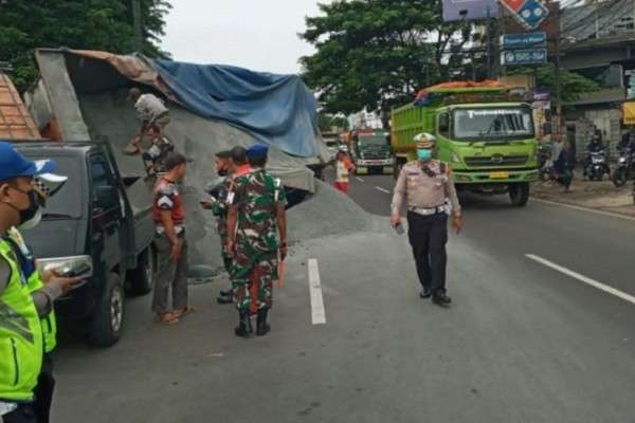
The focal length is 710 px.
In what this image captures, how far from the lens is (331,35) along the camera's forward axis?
41.3 metres

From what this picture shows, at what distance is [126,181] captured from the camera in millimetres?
9820

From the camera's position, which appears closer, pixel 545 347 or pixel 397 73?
pixel 545 347

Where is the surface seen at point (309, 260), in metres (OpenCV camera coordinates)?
(-0.11, 0.68, 9.87)

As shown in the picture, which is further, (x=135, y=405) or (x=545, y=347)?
(x=545, y=347)

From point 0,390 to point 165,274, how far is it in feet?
14.6

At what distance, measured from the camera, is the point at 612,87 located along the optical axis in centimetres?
4347

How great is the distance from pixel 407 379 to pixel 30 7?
20253mm

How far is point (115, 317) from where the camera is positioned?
625 centimetres

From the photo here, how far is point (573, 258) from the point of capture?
9625mm

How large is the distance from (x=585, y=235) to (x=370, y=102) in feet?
99.3

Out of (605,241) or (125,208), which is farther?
(605,241)

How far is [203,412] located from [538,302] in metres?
3.90

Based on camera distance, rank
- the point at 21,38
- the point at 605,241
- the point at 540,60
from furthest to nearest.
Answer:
the point at 540,60
the point at 21,38
the point at 605,241

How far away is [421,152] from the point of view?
7238 mm

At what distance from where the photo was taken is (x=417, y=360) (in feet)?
17.3

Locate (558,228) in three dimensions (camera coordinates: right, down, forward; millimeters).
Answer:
(4313, 313, 12758)

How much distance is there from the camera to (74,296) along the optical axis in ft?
17.6

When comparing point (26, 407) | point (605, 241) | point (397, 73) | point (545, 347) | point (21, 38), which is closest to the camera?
point (26, 407)

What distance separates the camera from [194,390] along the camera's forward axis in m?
4.88

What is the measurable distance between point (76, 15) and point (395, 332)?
1896 centimetres

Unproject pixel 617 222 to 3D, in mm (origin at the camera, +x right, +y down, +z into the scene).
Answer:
(5579, 207, 13242)

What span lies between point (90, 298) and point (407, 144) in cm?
1661
